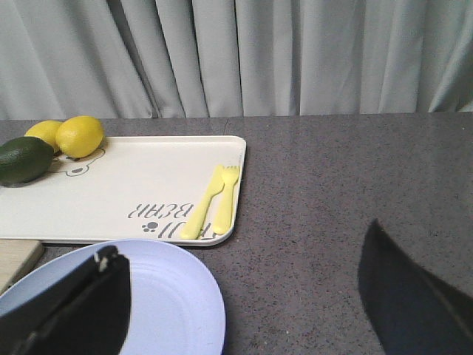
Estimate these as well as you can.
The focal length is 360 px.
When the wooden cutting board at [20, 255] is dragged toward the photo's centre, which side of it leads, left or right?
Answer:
right
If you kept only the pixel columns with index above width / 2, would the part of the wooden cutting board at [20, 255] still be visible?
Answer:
no
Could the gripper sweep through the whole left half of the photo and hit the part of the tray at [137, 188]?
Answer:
yes
